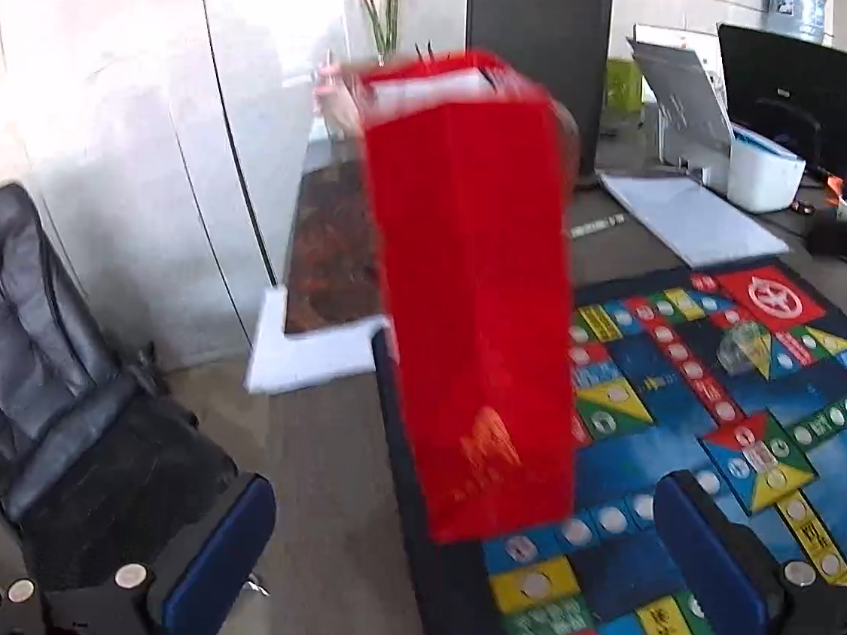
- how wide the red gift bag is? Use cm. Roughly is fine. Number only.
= 9
